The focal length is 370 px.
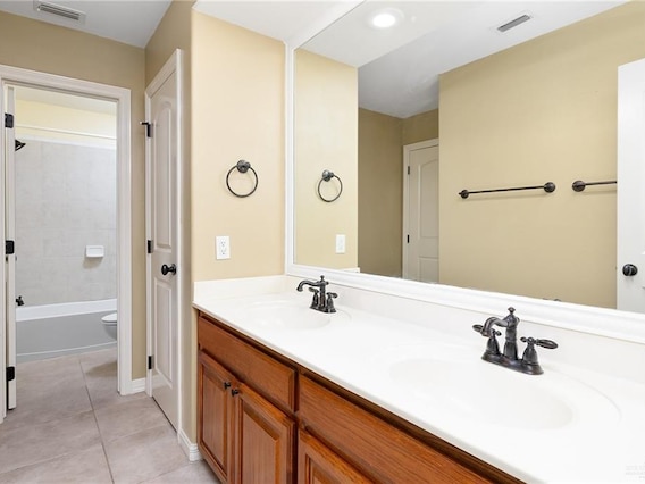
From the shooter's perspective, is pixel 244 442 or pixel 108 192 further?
pixel 108 192

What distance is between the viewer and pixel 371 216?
1.71 metres

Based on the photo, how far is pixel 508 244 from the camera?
1.16 metres

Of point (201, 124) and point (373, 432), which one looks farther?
point (201, 124)

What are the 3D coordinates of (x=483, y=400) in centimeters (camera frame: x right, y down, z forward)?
(42, 42, 96)

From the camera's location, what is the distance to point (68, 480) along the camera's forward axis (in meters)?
1.72

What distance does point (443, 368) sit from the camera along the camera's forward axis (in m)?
1.03

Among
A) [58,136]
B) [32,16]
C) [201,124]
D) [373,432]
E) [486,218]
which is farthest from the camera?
[58,136]

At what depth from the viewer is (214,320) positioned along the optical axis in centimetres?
165

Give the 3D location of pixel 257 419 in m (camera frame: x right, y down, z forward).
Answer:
(-0.22, 0.61, 1.26)

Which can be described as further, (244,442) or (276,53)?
(276,53)

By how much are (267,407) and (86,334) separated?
3.44 meters

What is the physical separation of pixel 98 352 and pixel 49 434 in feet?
5.11

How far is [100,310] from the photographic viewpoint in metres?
4.14

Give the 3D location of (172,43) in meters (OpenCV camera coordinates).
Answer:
(-0.84, -1.11, 2.05)

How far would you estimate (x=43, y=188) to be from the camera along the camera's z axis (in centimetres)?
397

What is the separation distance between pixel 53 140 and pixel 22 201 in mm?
735

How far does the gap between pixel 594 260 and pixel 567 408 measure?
1.34 ft

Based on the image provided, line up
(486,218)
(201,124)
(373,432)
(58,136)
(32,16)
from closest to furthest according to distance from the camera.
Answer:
(373,432)
(486,218)
(201,124)
(32,16)
(58,136)

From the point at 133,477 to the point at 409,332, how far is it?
1.53 metres

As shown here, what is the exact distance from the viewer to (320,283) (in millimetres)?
1650

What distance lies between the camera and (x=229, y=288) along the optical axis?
1.91 meters

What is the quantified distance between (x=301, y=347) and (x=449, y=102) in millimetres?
1011
